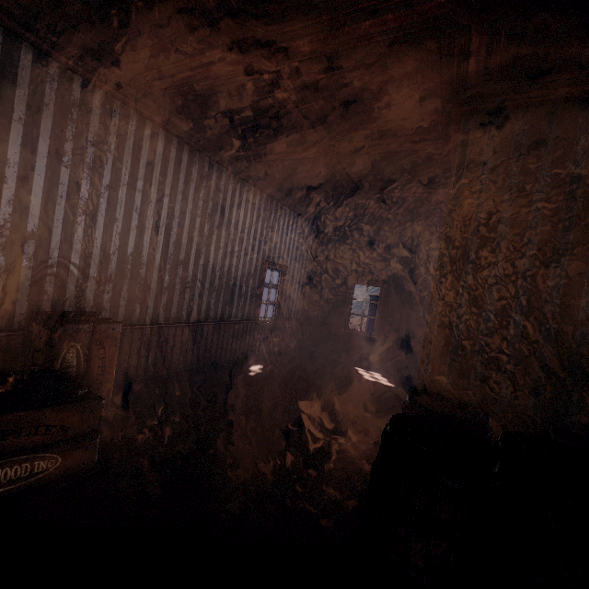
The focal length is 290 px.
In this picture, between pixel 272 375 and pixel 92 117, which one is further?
pixel 272 375

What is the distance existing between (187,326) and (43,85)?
3.55 meters

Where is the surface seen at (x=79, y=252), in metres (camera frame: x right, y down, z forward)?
(-2.62, -0.51, 3.59)

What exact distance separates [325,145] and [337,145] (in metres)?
0.18

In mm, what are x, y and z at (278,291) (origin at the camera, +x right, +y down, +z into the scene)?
(-428, -86, 7828)

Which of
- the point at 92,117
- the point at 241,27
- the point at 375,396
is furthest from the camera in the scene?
the point at 375,396

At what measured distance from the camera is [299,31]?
2523 millimetres

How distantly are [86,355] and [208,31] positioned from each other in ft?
10.8

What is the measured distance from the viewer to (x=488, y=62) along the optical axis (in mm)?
2527

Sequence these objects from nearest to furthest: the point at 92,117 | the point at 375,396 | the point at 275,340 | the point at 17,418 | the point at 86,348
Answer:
the point at 17,418
the point at 86,348
the point at 92,117
the point at 375,396
the point at 275,340

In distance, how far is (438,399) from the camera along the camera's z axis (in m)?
2.58

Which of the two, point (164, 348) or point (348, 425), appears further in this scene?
point (164, 348)

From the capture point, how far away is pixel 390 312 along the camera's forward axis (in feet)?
26.1

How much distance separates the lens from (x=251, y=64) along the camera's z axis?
9.85ft

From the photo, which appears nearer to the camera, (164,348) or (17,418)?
(17,418)

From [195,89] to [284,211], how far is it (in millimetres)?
4064

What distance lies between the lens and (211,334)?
5770mm

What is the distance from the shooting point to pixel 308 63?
2867 mm

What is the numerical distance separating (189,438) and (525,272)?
12.1 ft

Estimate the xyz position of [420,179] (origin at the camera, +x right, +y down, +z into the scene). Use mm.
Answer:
(2171, -1980, 5090)

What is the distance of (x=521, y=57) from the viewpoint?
2.43 meters

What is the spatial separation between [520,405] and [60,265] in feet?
16.4

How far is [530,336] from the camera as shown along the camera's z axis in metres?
2.60
